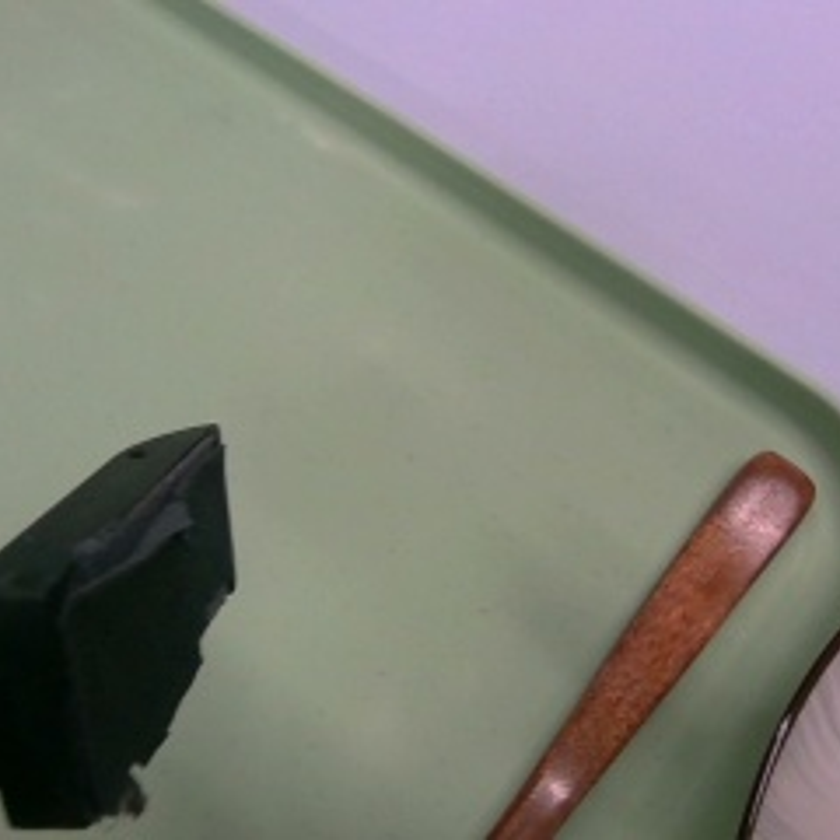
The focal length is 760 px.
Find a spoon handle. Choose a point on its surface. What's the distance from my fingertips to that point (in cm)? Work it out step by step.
Where the fingertips would meet: pixel (542, 463), depth ≈ 11.2 cm
Spoon handle: pixel (659, 642), depth ≈ 15.0 cm
Ahead = object depth − fingertip depth = 15.0 − 11.2 = 3.8 cm
Right of the fingertips ≈ 2.6 cm
Down from the fingertips ≈ 3.8 cm
Total distance = √(ahead² + right² + down²) = √(3.8² + 2.6² + 3.8²) = 6.0 cm
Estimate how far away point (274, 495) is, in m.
0.169
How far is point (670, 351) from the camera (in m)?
0.183
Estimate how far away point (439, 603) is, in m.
0.158
